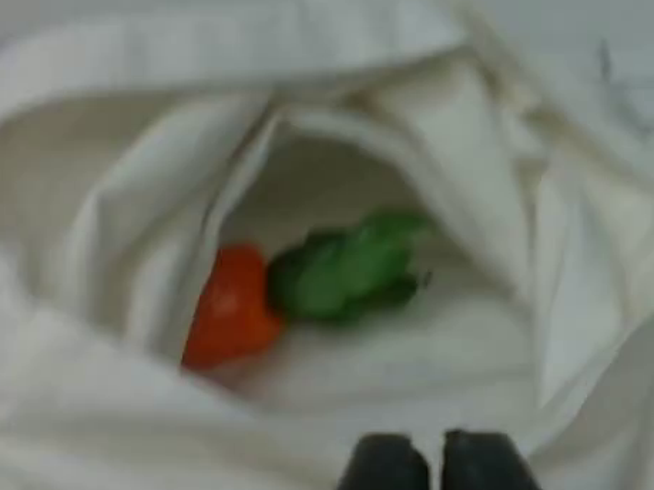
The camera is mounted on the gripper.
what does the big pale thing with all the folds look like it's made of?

it looks like it's made of fabric.

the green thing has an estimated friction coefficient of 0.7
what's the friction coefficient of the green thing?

its friction coefficient is about 0.7.

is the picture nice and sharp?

no, it's pretty blurry.

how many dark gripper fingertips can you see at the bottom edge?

there are two of them.

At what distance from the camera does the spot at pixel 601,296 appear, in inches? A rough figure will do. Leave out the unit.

14

